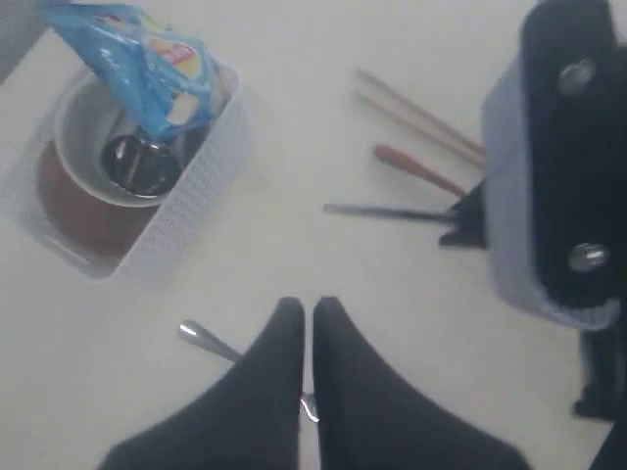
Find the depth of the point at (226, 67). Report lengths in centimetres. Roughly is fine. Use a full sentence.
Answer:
From the viewpoint of this photo, the point at (226, 67) is 43 centimetres away.
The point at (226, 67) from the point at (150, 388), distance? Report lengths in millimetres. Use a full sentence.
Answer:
Measured point to point, the point at (226, 67) and the point at (150, 388) are 301 millimetres apart.
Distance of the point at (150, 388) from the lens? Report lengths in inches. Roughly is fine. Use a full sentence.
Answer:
The range from the camera to the point at (150, 388) is 18 inches.
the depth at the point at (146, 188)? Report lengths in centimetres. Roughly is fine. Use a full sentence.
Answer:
The point at (146, 188) is at a depth of 42 centimetres.
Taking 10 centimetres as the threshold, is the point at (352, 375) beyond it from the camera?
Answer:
no
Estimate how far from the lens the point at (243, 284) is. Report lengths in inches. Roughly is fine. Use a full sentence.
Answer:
Seen from the camera, the point at (243, 284) lies at a depth of 18 inches.
